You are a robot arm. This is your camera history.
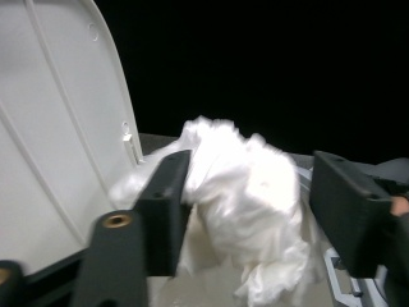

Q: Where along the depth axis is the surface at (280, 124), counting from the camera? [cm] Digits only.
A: 127.1
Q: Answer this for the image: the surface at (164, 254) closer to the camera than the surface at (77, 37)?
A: Yes.
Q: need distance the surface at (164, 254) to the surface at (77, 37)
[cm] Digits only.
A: 10.8
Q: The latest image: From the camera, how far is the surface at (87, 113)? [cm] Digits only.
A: 14.2
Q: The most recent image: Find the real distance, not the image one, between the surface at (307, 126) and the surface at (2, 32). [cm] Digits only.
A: 127.8
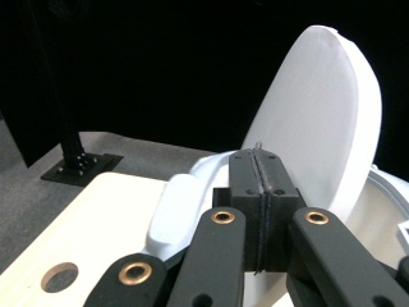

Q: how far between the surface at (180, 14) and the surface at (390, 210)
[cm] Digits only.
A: 118.5
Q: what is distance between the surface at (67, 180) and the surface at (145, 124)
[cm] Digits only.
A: 55.6
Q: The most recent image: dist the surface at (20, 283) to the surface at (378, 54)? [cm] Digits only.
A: 127.7
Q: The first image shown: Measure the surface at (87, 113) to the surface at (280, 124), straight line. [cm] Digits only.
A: 120.8
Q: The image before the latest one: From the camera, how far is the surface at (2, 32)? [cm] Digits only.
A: 9.5
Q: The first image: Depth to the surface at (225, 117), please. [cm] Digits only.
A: 131.1
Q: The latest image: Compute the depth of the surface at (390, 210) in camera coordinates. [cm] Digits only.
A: 21.8
